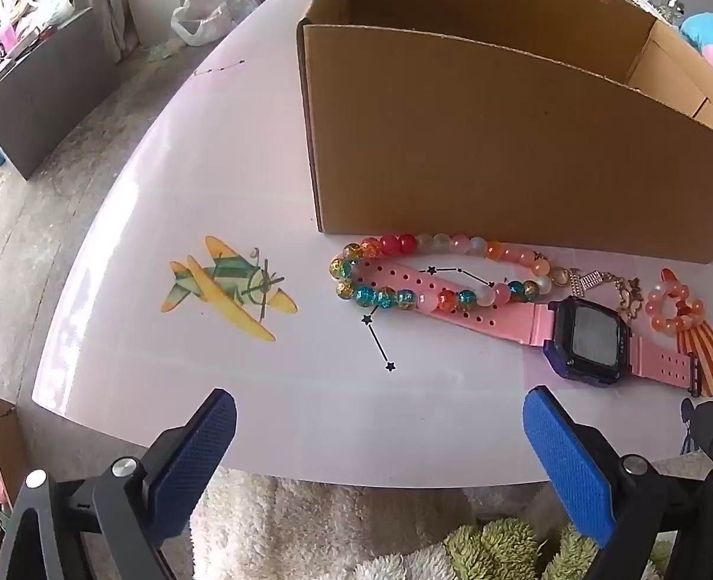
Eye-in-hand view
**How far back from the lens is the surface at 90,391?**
14.9 centimetres.

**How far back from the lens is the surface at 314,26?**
8.8 centimetres.

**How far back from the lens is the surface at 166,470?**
6.7 centimetres.

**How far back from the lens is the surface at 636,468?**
5.6 centimetres.

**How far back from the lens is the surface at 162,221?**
19.6 centimetres.

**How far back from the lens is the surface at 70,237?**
76.1 centimetres.

